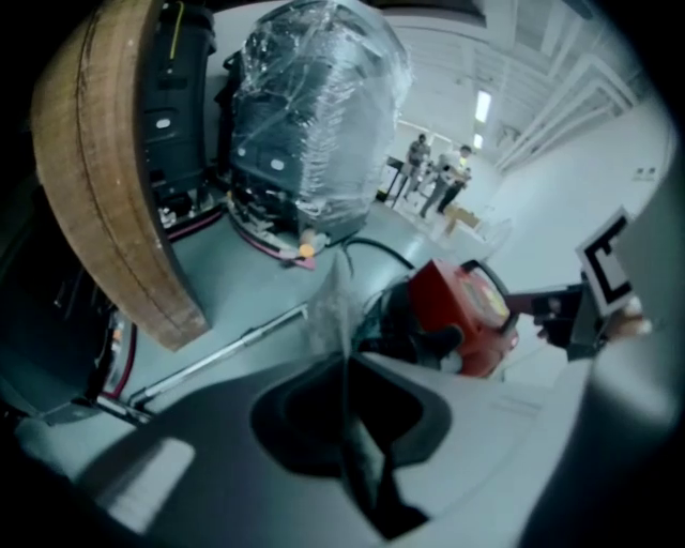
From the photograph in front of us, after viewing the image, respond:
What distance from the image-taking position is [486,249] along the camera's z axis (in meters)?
1.91

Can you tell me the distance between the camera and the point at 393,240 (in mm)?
1213

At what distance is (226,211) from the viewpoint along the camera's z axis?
81.9 centimetres

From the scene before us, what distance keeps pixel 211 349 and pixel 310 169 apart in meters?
0.65

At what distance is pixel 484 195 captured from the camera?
11.498ft

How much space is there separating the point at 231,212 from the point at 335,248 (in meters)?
0.58

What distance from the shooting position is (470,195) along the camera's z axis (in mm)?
3772

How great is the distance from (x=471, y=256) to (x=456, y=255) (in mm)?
230

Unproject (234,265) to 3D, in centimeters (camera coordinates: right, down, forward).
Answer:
(-45.4, -3.1, 60.5)

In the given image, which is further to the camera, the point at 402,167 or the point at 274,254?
the point at 402,167

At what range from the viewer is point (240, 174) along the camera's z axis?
0.61 m

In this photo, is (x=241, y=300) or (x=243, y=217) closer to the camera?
(x=241, y=300)

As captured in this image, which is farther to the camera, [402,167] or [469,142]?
[469,142]

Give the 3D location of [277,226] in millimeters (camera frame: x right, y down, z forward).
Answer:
(-324, -234, 755)

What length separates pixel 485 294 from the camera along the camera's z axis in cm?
21.9

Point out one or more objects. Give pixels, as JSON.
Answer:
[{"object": "thin grey dust bag", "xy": [333, 305]}]

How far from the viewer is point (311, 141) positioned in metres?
0.42

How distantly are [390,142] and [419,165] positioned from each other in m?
3.38
